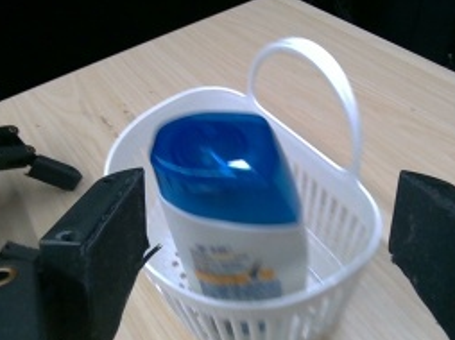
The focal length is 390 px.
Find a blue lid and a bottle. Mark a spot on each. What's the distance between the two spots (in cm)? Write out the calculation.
Blue lid: pixel (221, 169), depth ~ 13.1 cm
Bottle: pixel (230, 199), depth ~ 13.2 cm
Gap in the image plane ~ 1.1 cm
Depth gap = 13.2 - 13.1 = 0.1 cm
Straight-line distance = sqrt(gap in the image plane**2 + depth gap**2) = sqrt(1.1**2 + 0.1**2) = 1.1 cm
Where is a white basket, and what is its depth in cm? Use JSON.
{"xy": [264, 330], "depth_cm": 18.8}
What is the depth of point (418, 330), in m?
0.246
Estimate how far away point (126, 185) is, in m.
0.088
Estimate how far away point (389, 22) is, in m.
1.332
